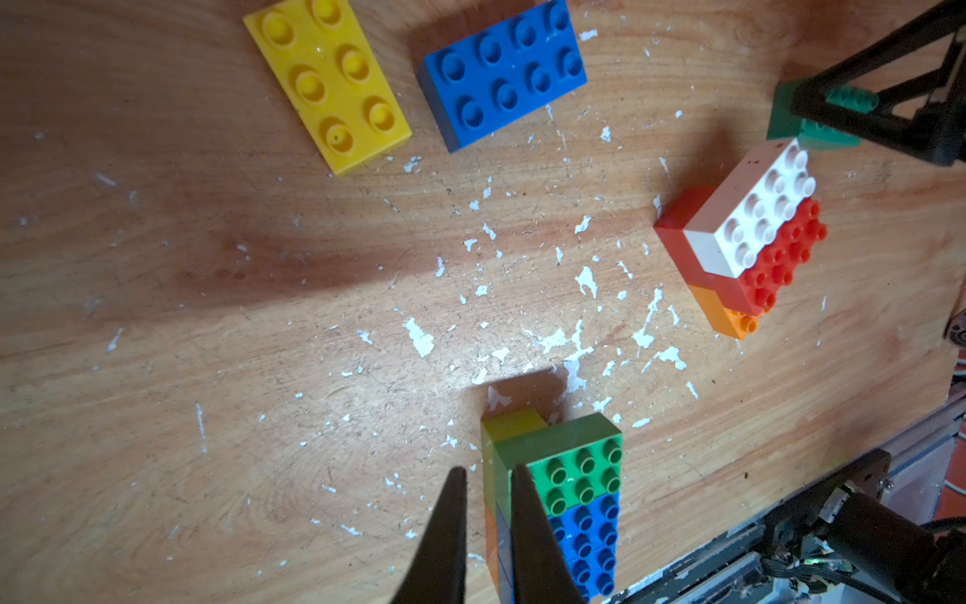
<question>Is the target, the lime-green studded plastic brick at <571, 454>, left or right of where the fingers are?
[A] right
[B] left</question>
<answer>[A]</answer>
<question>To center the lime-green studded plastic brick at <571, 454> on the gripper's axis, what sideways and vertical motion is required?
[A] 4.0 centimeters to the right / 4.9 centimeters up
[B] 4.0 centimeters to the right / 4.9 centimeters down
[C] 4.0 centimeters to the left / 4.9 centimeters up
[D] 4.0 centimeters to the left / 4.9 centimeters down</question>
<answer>[B]</answer>
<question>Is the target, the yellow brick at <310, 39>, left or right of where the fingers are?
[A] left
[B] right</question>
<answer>[A]</answer>
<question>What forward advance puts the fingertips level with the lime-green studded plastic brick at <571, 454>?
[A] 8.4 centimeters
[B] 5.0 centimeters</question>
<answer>[B]</answer>
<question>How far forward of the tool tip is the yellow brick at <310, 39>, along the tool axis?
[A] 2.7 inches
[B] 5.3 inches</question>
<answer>[A]</answer>
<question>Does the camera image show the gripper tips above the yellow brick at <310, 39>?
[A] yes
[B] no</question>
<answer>[B]</answer>
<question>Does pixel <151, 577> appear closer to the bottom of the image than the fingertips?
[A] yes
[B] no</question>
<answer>[A]</answer>
